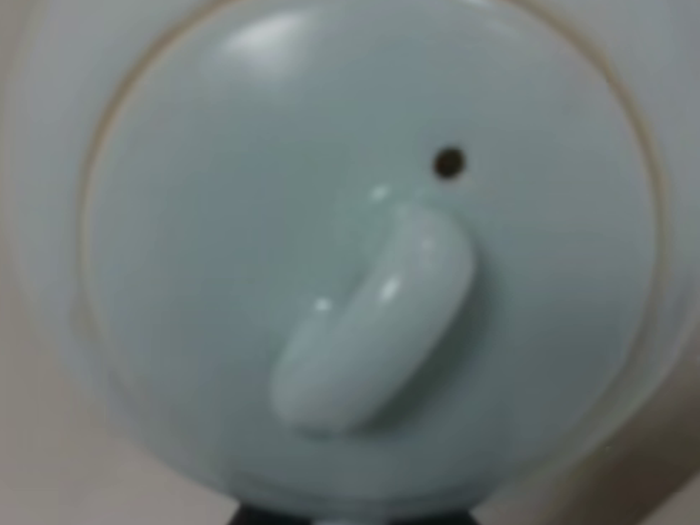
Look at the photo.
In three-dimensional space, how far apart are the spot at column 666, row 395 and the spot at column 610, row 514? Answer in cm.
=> The spot at column 666, row 395 and the spot at column 610, row 514 sit about 5.5 centimetres from each other.
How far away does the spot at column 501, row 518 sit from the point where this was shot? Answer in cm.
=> The spot at column 501, row 518 has a depth from the camera of 35.9 centimetres.
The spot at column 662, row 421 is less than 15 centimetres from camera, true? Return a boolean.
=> False
